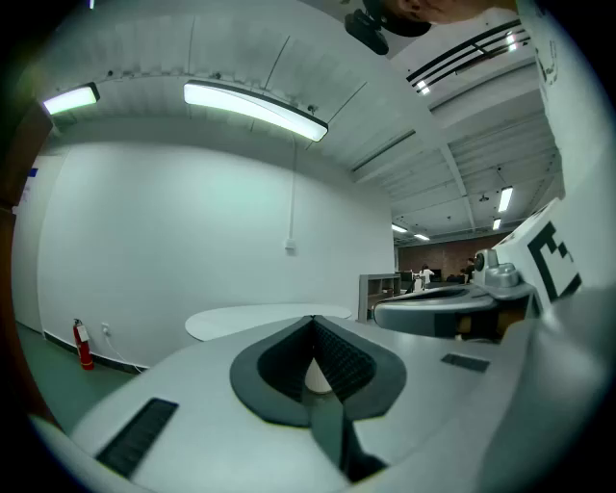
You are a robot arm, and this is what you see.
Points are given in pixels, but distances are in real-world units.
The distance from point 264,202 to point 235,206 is 0.9 feet.
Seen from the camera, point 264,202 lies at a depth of 4.3 feet.
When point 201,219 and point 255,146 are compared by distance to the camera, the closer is point 201,219.
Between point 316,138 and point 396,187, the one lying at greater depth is point 396,187.
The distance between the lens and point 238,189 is 3.9 feet.
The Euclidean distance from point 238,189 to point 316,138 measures 2.7 feet.
